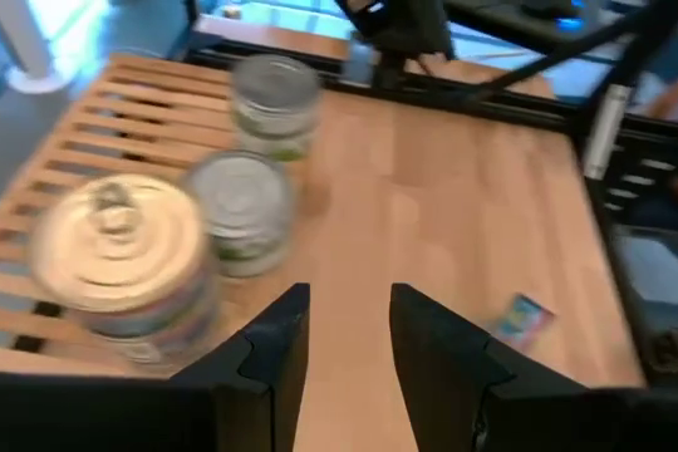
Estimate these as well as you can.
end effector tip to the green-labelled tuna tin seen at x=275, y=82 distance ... 312 millimetres.
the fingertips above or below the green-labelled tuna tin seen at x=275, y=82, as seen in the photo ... Below.
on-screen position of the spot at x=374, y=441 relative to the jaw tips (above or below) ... Below.
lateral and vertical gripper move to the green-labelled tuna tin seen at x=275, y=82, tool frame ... Left 47 millimetres and up 56 millimetres.
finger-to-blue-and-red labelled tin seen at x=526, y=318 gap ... 415 millimetres.
